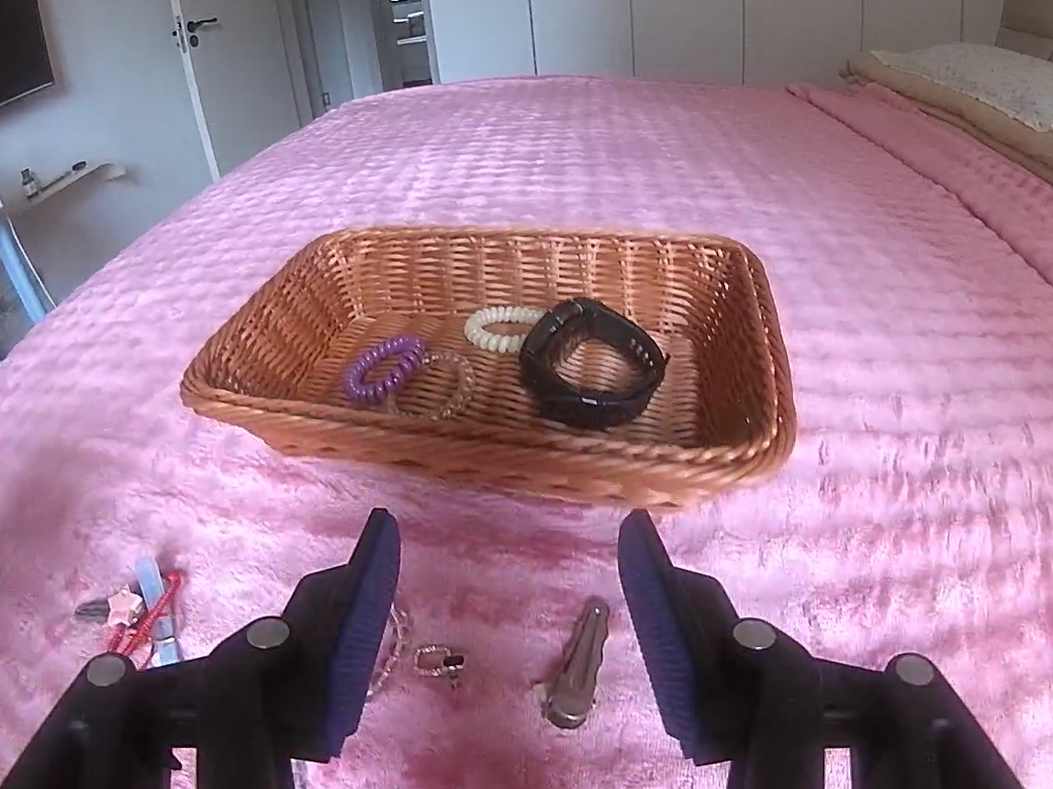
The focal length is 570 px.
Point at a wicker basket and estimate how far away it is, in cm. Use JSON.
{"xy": [716, 425], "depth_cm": 26.1}
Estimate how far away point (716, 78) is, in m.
1.753
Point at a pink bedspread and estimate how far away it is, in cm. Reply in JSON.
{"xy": [981, 317], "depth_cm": 34.8}
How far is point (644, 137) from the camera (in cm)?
72.7
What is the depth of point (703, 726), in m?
0.065
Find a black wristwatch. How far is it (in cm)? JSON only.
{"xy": [573, 321], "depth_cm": 27.4}
